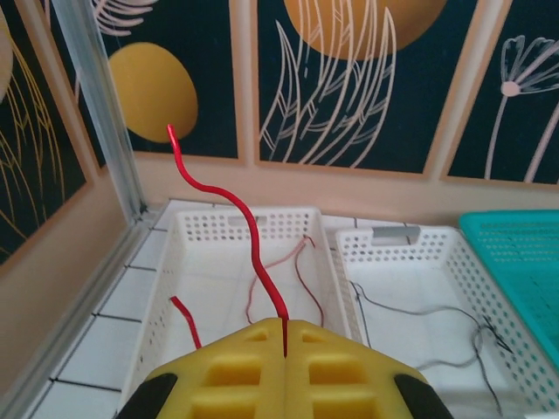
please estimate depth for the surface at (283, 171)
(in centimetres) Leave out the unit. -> 67.4
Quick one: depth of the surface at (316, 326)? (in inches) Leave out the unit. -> 3.4
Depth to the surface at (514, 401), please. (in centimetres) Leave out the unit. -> 42.6
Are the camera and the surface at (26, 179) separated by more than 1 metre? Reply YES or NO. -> NO
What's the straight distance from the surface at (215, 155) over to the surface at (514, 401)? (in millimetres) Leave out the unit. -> 595
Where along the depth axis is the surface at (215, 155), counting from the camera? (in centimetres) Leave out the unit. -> 67.3
